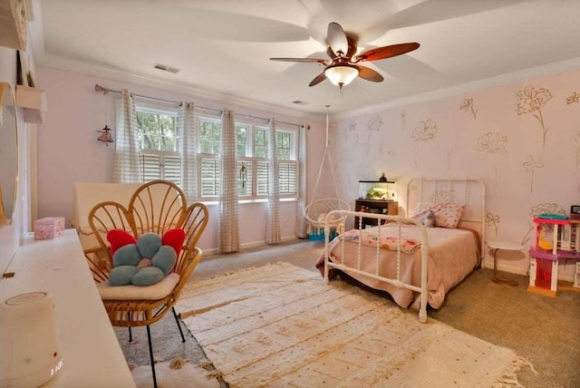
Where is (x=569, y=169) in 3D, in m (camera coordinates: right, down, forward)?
(3.03, -0.27, 3.01)

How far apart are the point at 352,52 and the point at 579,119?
103 inches

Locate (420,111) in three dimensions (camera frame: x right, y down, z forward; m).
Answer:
(1.98, -1.25, 4.19)

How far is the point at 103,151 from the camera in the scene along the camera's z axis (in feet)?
10.9

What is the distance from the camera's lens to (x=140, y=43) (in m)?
2.68

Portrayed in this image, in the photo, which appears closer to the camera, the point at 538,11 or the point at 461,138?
the point at 538,11

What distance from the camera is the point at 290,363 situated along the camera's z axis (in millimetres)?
1668

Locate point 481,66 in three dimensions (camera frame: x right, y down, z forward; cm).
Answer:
(215, -143, 312)

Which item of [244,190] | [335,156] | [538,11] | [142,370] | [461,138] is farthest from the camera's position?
[335,156]

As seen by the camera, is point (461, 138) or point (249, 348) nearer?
point (249, 348)

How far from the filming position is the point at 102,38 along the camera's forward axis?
102 inches

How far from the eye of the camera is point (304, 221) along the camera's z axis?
531 cm

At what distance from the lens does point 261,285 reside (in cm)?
292

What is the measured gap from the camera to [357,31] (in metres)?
2.39

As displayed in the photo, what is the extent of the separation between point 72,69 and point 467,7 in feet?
12.8

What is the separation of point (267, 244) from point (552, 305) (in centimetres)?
360

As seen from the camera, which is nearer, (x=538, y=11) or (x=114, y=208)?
(x=538, y=11)

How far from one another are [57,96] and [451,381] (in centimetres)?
432

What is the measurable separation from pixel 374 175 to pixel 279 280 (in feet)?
8.92

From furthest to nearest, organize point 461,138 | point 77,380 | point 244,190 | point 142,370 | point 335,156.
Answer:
point 335,156
point 244,190
point 461,138
point 142,370
point 77,380

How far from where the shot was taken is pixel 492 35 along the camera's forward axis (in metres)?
2.46

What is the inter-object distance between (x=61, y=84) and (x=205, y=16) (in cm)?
204

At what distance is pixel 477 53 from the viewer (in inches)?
111
